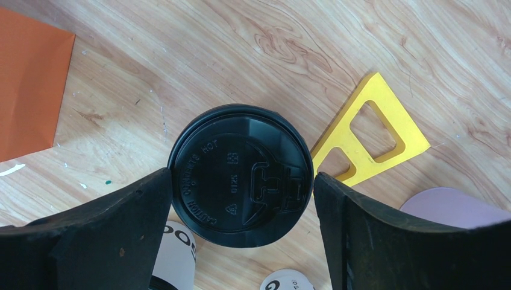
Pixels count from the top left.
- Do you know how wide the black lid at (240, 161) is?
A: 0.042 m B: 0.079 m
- B
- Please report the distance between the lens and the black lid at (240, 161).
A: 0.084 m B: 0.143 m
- B
